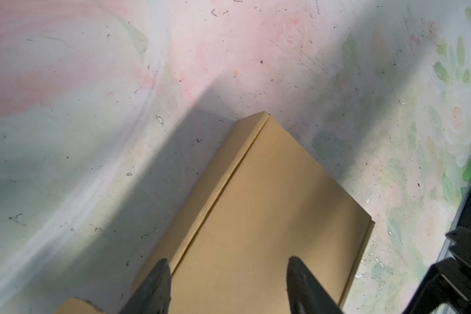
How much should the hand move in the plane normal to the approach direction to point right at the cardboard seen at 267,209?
2.8 centimeters right and 2.8 centimeters down

